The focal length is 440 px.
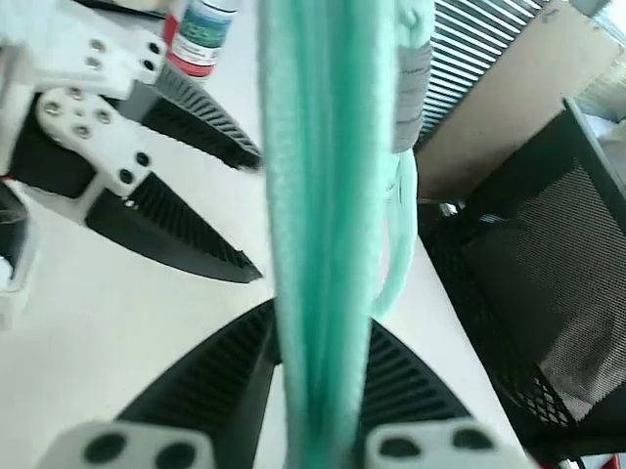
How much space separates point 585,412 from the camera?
0.696 m

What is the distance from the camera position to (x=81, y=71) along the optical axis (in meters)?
0.143

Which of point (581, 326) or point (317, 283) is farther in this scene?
point (581, 326)

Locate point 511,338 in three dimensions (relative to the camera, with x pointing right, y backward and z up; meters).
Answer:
(0.331, -0.779, -0.183)

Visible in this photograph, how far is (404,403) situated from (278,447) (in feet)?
1.061

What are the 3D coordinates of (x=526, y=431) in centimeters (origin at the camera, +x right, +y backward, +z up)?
(35.3, -76.7, -34.1)

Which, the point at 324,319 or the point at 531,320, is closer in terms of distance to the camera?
the point at 324,319

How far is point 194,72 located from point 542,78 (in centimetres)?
107.9

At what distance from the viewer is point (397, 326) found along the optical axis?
535mm

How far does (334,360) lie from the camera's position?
96 millimetres

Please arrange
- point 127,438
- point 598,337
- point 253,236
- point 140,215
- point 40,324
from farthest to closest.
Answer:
point 598,337 → point 253,236 → point 40,324 → point 140,215 → point 127,438

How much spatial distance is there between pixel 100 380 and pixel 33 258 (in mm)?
105

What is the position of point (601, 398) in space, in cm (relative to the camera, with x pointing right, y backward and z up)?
(42.5, -67.5, -25.0)

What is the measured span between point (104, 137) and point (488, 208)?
755 millimetres

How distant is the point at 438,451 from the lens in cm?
7.5

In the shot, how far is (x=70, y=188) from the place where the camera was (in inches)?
5.82

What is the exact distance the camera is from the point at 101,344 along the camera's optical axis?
340 mm

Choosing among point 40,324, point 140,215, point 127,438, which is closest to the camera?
point 127,438

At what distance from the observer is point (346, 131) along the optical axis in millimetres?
91

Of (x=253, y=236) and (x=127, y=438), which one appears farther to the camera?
(x=253, y=236)

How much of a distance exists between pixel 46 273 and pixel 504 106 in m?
1.262

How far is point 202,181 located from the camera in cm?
47.1

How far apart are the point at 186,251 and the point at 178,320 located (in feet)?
0.802
